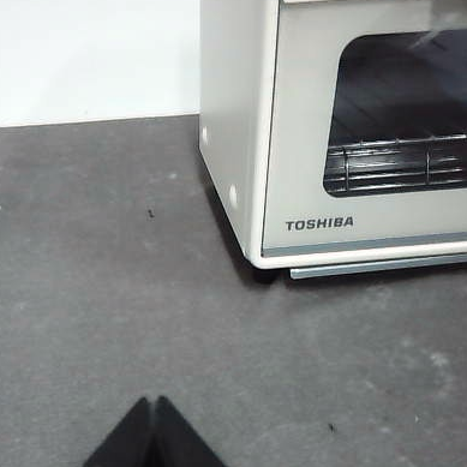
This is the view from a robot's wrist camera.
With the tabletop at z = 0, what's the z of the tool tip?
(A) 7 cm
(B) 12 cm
B

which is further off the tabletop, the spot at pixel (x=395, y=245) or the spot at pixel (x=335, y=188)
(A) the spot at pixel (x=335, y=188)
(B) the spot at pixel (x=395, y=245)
A

